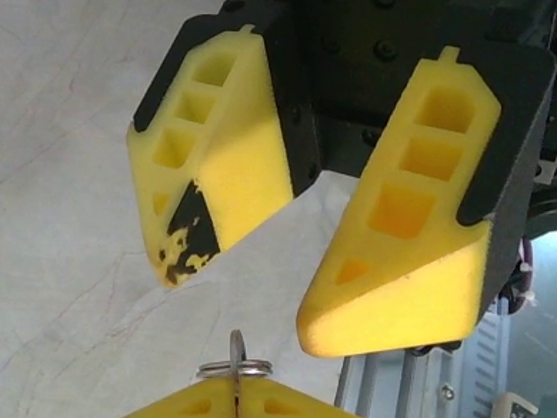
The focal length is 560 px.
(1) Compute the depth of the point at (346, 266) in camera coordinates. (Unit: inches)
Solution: That's 4.1 in.
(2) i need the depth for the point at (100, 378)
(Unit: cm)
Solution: 29.8 cm.
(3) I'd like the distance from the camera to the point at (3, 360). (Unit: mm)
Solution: Somewhere near 278 mm.
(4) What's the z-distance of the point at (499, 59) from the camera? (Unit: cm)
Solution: Approximately 11.3 cm.
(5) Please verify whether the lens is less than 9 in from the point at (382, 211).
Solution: Yes.
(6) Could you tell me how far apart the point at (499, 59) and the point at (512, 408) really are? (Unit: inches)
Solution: I'd say 14.2 in.
